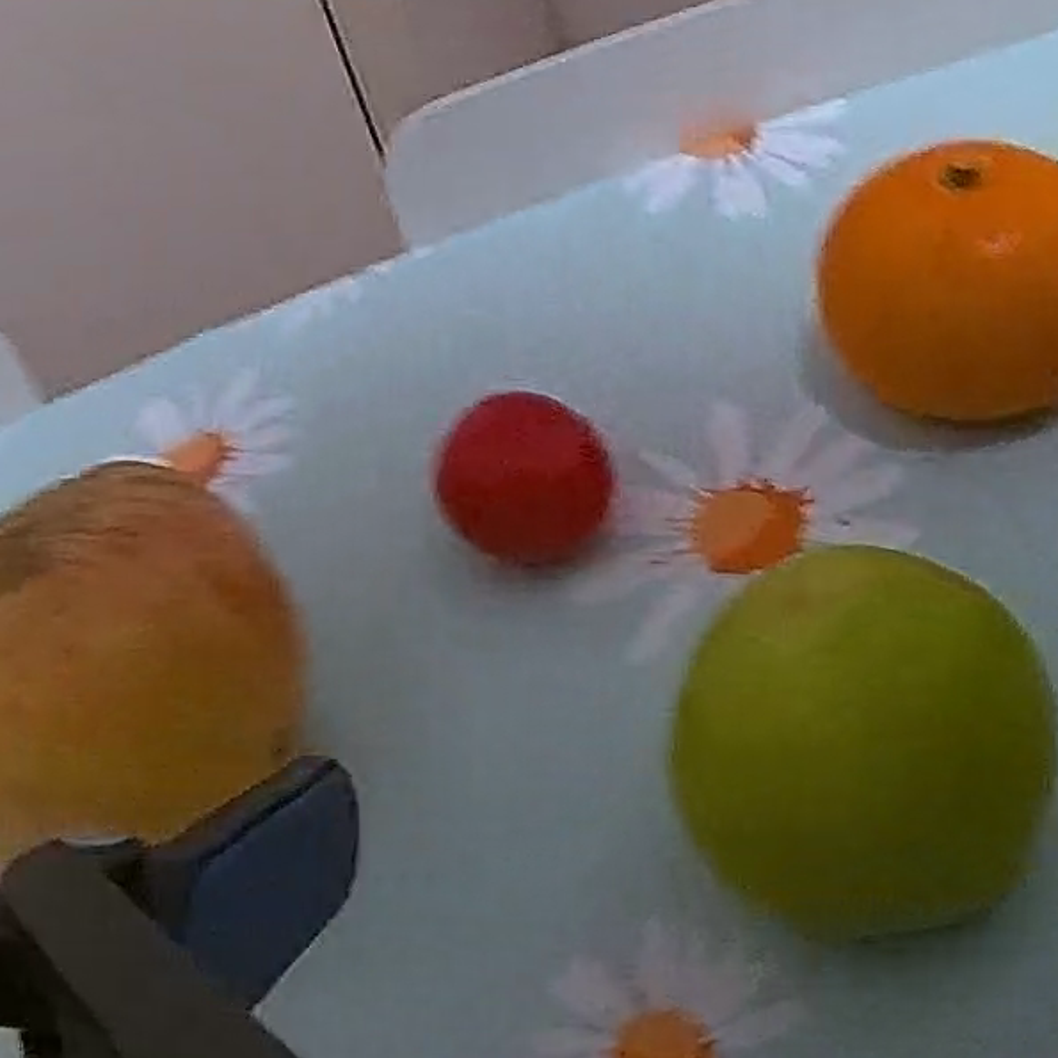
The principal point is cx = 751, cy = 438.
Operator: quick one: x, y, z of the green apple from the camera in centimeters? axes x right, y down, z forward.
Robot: (1.8, 3.3, 16.2)
